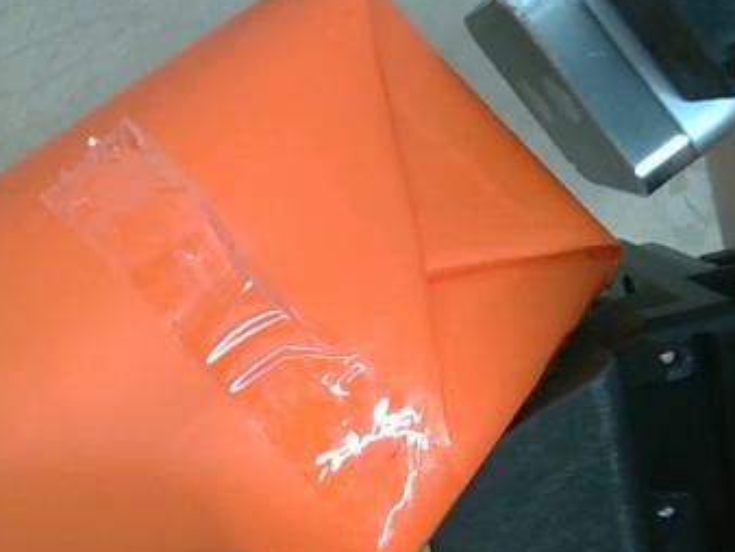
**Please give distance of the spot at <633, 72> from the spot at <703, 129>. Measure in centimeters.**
1.4

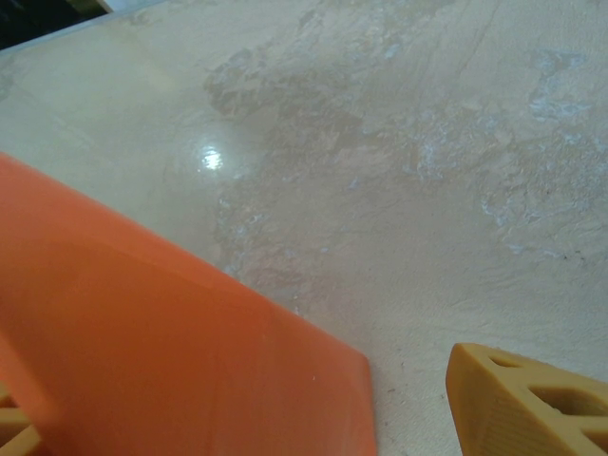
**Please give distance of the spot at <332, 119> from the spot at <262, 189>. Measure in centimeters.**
7.7

